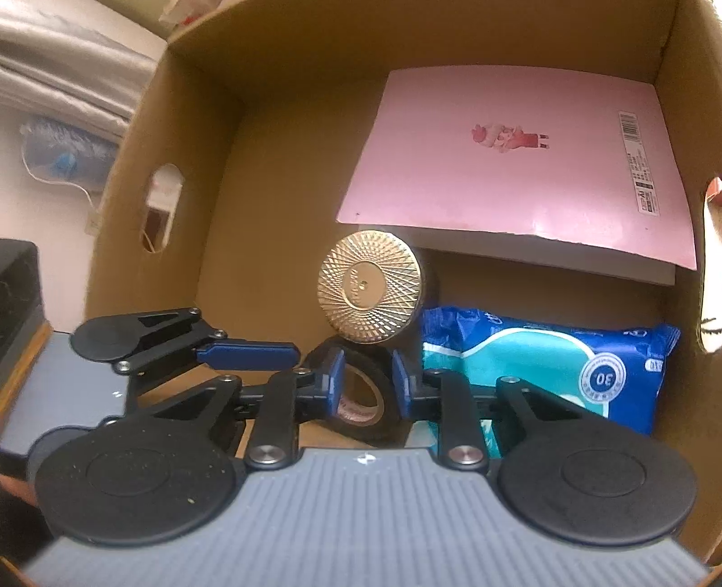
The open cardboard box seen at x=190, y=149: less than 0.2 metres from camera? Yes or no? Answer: no
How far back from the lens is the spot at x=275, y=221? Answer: 0.269 metres
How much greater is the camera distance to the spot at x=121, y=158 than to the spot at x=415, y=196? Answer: 0.032 metres
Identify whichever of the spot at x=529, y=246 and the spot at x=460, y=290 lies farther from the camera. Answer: the spot at x=460, y=290
